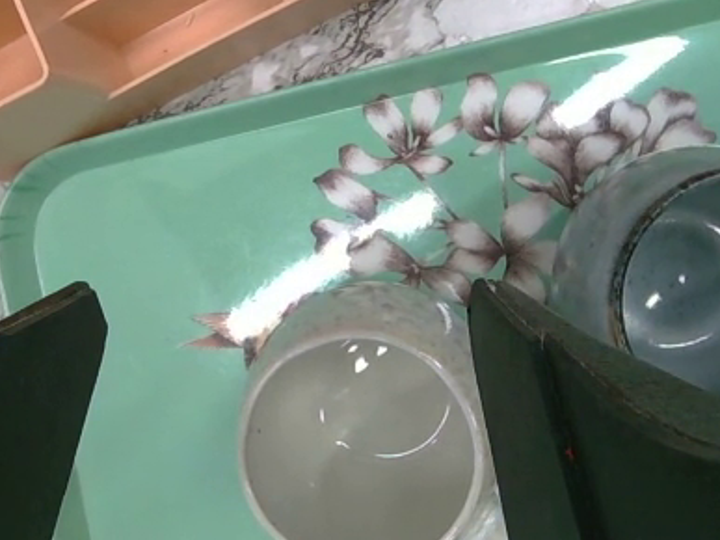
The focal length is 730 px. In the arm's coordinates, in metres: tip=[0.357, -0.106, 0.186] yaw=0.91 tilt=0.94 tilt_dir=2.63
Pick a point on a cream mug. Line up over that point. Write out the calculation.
Cream mug: pixel (363, 453)
Spot straight below the gripper: (375, 269)
Gap right in the image ≈ -0.005 m
Gap up in the image ≈ -0.077 m
Image right, in the arm's axes = (cos(yaw), sin(yaw)) = (cos(0.91), sin(0.91)) = (0.614, 0.790)
Image up, in the arm's axes = (-sin(yaw), cos(yaw)) = (-0.790, 0.614)
Move = gap right × image right + gap up × image up = -0.005 × (0.614, 0.790) + (-0.077) × (-0.790, 0.614) = (0.058, -0.051) m
New position = tip + move = (0.357, -0.106) + (0.058, -0.051) = (0.415, -0.157) m
Length of the move = √(0.058² + (-0.051)²) = 0.077 m
Already lined up (within 0.02 m)? 0.077 ≥ 0.02, so no
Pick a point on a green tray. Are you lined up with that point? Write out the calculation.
Green tray: pixel (203, 220)
Spot straight below the gripper: (375, 269)
Gap right in the image ≈ -0.076 m
Gap up in the image ≈ 0.022 m
Image right, in the arm's axes = (cos(yaw), sin(yaw)) = (cos(0.91), sin(0.91)) = (0.614, 0.790)
Image up, in the arm's axes = (-sin(yaw), cos(yaw)) = (-0.790, 0.614)
Move = gap right × image right + gap up × image up = -0.076 × (0.614, 0.790) + 0.022 × (-0.790, 0.614) = (-0.064, -0.047) m
New position = tip + move = (0.357, -0.106) + (-0.064, -0.047) = (0.293, -0.153) m
Length of the move = √((-0.064)² + (-0.047)²) = 0.079 m
Lined up (within 0.02 m)? 0.079 ≥ 0.02, so no
